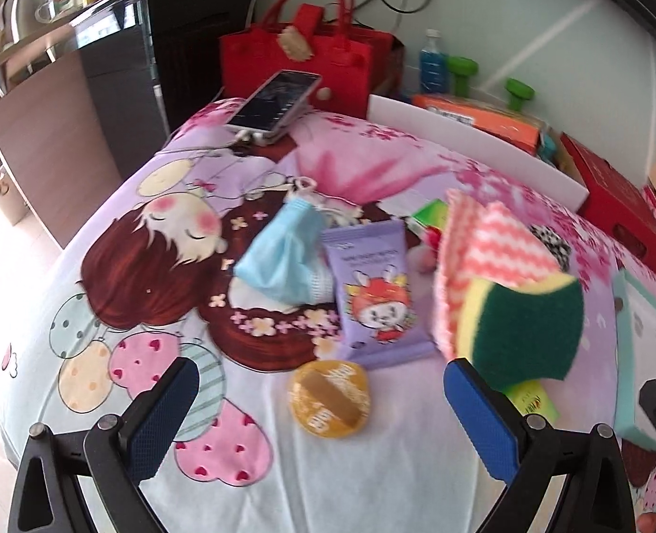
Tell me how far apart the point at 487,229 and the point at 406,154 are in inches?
7.69

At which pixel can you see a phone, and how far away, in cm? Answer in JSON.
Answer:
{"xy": [275, 105], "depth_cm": 35.5}

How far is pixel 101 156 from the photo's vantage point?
596 millimetres

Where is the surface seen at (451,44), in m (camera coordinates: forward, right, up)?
(0.489, 0.293, 0.524)

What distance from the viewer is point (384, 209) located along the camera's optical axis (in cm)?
28.8

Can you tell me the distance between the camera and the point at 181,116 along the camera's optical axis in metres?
0.476

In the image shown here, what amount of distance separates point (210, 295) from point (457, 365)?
18.8 centimetres

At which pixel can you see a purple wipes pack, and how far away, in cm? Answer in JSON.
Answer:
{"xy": [375, 297], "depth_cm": 20.0}

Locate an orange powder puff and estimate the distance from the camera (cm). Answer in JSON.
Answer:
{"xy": [329, 399], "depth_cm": 16.4}

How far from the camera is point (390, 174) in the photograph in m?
0.326

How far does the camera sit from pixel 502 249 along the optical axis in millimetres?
198

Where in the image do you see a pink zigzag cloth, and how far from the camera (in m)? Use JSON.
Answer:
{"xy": [500, 245], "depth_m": 0.199}

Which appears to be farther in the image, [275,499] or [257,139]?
[257,139]

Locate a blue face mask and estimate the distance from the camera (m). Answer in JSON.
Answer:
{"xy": [283, 249], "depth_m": 0.210}

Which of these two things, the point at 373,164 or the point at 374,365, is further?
the point at 373,164

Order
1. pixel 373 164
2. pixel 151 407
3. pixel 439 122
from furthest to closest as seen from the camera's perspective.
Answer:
pixel 439 122, pixel 373 164, pixel 151 407

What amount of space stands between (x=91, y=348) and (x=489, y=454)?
263 millimetres

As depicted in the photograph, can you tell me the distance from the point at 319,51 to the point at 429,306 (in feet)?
1.440

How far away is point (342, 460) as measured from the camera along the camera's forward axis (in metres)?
0.154

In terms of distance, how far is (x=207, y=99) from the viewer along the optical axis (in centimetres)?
50.9

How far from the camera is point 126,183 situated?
11.08 inches

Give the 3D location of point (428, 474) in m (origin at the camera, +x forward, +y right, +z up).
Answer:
(0.148, 0.068, -0.136)
